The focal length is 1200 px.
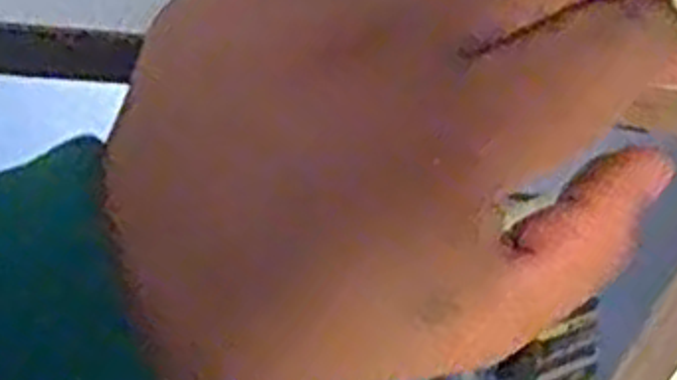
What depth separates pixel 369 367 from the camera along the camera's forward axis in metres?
0.247

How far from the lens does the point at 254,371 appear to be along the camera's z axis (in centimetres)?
24.9

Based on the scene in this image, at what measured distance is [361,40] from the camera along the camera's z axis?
0.220m

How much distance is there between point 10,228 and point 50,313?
21mm

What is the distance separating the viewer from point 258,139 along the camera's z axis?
0.228m

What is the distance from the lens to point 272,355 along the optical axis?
24.5 centimetres

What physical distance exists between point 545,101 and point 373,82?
32 mm

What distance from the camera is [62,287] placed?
0.274m

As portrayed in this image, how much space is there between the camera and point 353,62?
220mm

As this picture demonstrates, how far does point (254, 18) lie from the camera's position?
0.234 meters

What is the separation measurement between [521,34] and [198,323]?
85 millimetres

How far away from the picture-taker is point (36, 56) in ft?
0.933

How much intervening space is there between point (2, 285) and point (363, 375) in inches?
3.33

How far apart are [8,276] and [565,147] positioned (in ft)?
0.422

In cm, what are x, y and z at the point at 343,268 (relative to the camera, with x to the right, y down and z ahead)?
(0.1, 1.5, 23.0)

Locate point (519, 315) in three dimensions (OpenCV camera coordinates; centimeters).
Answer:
(3.8, 2.6, 25.1)

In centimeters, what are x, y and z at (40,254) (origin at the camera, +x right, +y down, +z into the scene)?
(-6.6, 1.4, 27.2)
